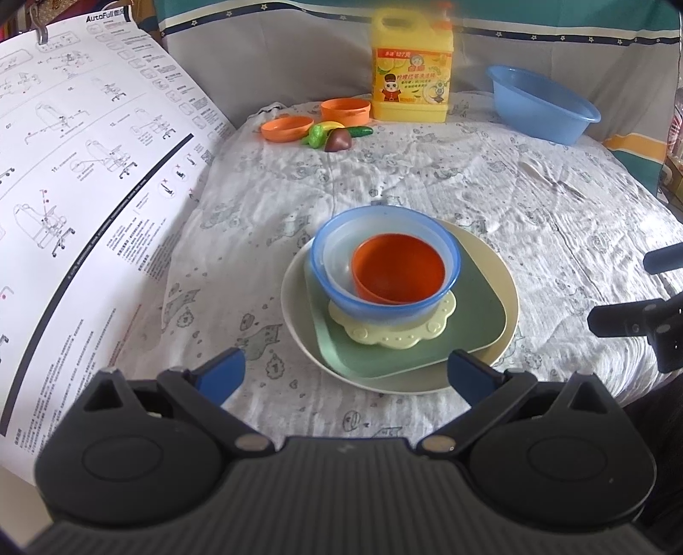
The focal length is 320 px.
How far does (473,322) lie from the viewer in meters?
0.218

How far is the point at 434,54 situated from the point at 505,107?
19.6 centimetres

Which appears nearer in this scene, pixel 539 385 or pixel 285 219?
pixel 539 385

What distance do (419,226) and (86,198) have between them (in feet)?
1.216

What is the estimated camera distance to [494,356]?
7.51 inches

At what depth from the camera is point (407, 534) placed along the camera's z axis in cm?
3.7

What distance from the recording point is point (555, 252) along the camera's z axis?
291 mm

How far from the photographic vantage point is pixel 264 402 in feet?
0.644

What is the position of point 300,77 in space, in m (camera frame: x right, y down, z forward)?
(-0.100, -0.445, 0.616)

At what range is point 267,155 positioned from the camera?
461 millimetres

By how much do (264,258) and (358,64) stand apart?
0.547 meters

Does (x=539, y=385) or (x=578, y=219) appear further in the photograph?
(x=578, y=219)

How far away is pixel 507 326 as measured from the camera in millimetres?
207

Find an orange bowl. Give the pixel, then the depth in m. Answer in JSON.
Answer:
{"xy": [397, 267], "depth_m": 0.230}

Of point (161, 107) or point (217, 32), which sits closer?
point (161, 107)

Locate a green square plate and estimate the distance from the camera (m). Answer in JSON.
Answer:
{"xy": [483, 299], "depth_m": 0.230}

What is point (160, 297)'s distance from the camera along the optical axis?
0.309 meters

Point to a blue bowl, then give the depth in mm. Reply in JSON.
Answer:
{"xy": [337, 295], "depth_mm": 195}

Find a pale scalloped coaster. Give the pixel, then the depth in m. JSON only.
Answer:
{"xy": [397, 335], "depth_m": 0.214}

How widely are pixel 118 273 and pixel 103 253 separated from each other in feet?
0.099

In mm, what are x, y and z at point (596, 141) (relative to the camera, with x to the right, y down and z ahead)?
(633, -335, 557)
